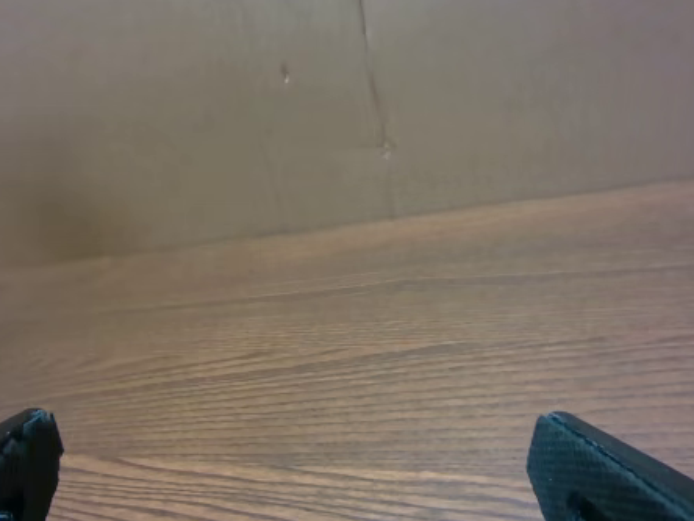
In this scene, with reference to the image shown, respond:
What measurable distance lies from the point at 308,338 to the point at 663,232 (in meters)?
0.334

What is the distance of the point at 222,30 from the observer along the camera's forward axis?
571 millimetres

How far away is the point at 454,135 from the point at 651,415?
36.3 centimetres

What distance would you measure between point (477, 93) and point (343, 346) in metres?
0.320

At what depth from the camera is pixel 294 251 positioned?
2.049 feet

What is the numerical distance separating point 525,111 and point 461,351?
0.302m

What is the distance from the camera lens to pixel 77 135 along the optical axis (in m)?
0.665

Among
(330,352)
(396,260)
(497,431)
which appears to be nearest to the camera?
(497,431)

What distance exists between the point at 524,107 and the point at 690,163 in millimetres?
178

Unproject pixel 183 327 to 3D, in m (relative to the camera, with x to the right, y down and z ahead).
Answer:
(-0.170, 0.070, 0.514)

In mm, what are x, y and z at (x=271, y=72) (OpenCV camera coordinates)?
(-90, -221, 586)

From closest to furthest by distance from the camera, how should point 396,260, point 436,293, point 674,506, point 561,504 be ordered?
point 674,506
point 561,504
point 436,293
point 396,260

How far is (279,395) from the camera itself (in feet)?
1.292

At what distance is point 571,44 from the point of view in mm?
528

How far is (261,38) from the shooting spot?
1.869ft

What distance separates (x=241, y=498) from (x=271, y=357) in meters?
0.140

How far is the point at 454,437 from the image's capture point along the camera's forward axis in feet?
1.076

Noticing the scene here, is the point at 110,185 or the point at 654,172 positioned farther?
the point at 110,185

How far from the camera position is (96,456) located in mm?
372

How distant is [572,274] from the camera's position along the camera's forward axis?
0.457m

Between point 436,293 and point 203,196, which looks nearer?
point 436,293

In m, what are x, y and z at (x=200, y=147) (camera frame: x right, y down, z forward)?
(-0.192, -0.147, 0.646)

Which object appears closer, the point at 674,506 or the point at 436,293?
the point at 674,506
